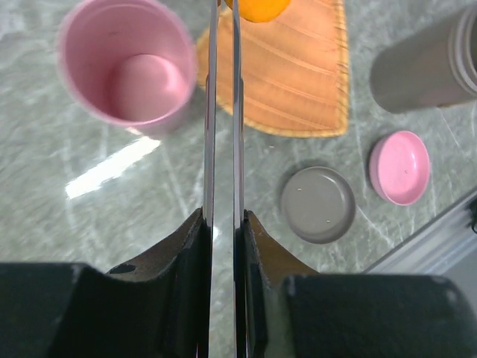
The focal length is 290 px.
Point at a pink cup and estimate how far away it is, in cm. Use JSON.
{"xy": [128, 63], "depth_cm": 37.0}
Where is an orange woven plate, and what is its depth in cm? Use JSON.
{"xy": [294, 54], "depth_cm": 40.8}
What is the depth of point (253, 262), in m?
0.084
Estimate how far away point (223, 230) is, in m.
0.420
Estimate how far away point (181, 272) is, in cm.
7.2
